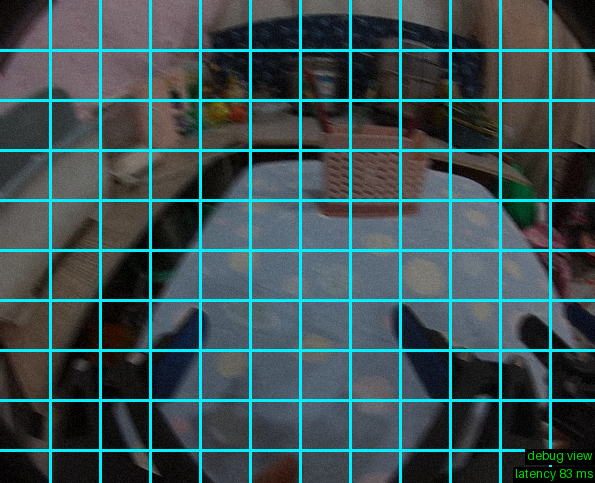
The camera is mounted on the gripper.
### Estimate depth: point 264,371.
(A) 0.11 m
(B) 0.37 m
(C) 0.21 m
C

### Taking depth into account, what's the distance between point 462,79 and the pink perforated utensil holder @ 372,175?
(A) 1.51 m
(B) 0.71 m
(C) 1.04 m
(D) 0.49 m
C

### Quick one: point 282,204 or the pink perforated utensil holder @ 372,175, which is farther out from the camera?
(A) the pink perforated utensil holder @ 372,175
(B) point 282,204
B

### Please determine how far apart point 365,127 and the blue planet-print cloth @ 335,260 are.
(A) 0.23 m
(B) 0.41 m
A

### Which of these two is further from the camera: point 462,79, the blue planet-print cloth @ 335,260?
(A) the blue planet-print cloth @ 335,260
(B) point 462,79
B

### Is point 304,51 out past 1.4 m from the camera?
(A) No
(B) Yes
A

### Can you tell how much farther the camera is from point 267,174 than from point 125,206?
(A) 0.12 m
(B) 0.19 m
B

